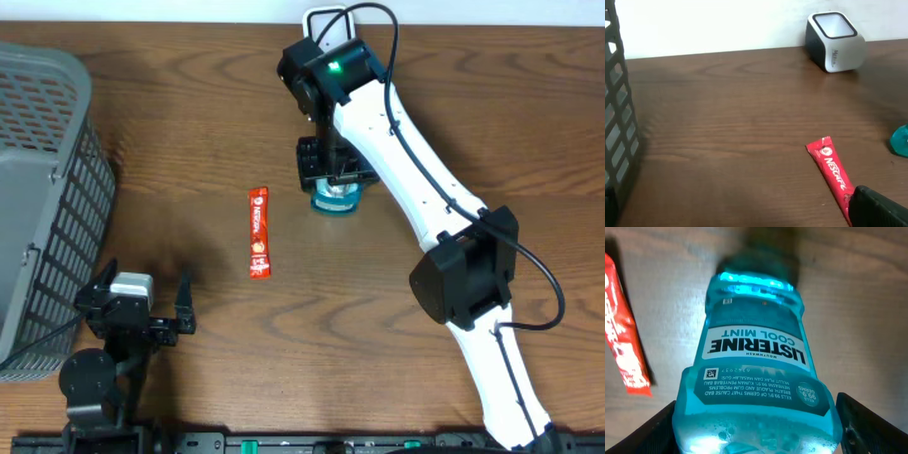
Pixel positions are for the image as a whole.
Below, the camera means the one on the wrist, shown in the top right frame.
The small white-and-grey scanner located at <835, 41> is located 440mm from the end effector's fingertips.
